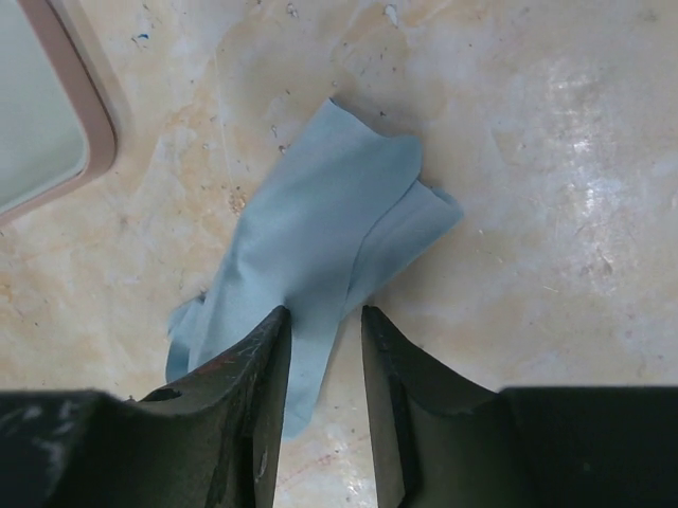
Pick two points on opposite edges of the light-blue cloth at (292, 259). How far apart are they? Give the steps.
Real span ≈ 5.1 cm
Opposite edges: (239, 220), (355, 306)
Span in pixels = √((355 - 239)² + (306 - 220)²) = 144 px
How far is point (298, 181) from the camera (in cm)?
13.5
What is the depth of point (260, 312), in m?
0.156
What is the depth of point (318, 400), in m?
0.170
